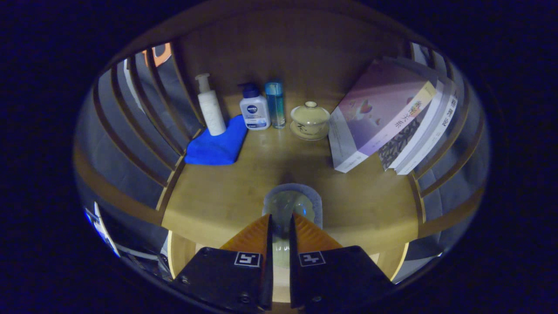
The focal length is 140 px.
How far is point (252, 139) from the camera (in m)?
0.321
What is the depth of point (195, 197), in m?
0.223
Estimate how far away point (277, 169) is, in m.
0.263
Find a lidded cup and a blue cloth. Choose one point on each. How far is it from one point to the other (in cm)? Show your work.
Lidded cup: at (310, 120), depth ≈ 26.2 cm
Blue cloth: at (215, 145), depth ≈ 28.0 cm
Gap across the image ≈ 20.8 cm
Depth gap = 28.0 - 26.2 = 1.8 cm
Total distance = √(gap across the image² + depth gap²) = √(20.8² + 1.8²) = 20.9 cm
